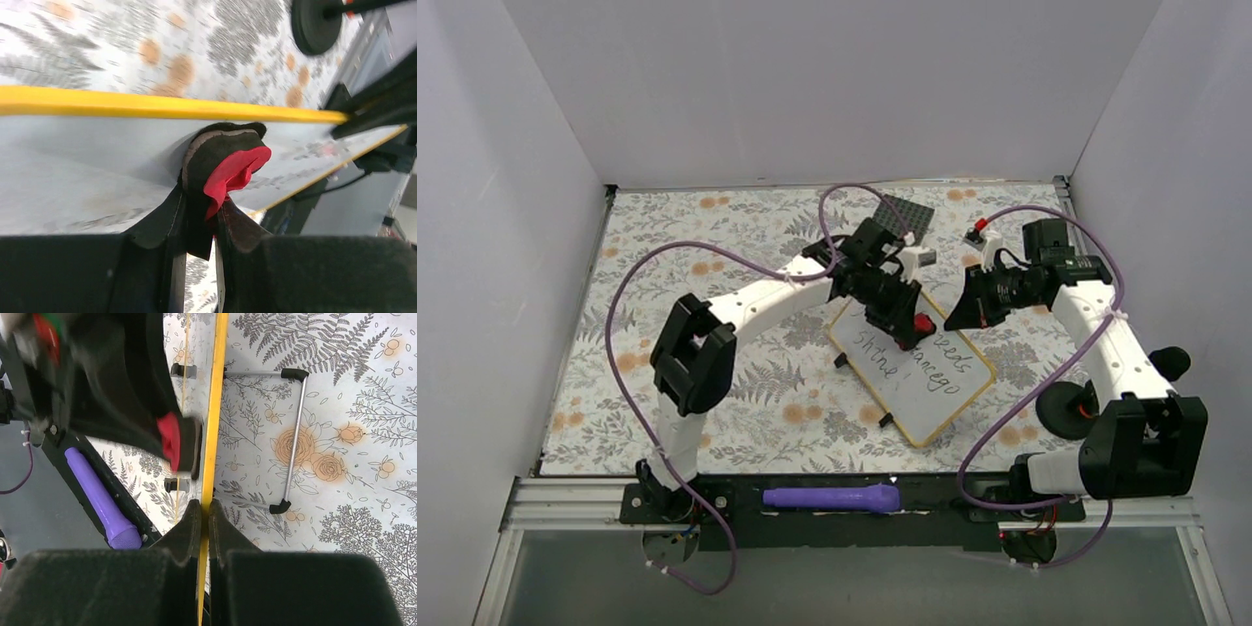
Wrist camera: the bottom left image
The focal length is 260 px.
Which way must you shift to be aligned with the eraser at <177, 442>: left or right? Left, as far as I can tell.
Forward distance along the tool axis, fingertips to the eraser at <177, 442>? The eraser at <177, 442> is 3.0 cm ahead.
